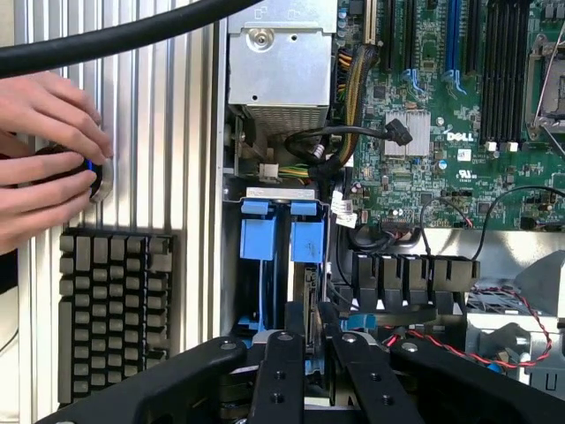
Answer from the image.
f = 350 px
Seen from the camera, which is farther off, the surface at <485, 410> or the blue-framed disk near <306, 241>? The blue-framed disk near <306, 241>
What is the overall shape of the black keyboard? Rectangular
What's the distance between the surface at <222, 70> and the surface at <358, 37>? Around 20.3 cm
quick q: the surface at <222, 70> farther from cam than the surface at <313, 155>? No
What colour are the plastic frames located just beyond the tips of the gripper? The plastic frames are blue.
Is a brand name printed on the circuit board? Yes, it is.
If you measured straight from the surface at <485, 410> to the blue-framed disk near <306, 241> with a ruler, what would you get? Around 15.0 cm
